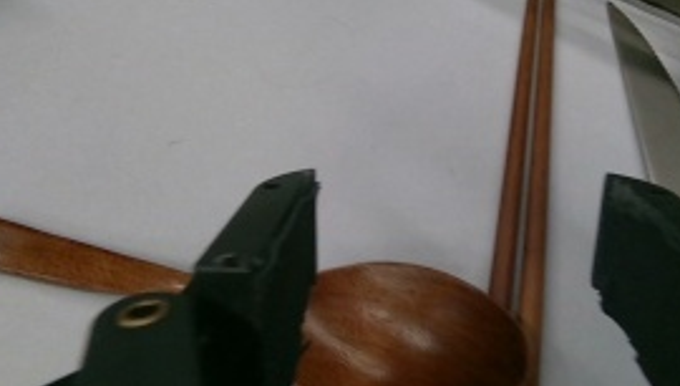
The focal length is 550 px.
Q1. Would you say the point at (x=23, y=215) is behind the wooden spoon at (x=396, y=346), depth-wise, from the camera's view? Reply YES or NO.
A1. YES

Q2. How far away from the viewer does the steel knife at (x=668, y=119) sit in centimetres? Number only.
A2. 16.1

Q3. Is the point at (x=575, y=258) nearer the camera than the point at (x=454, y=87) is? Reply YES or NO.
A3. YES

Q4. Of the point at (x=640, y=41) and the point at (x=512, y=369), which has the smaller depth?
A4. point at (x=512, y=369)

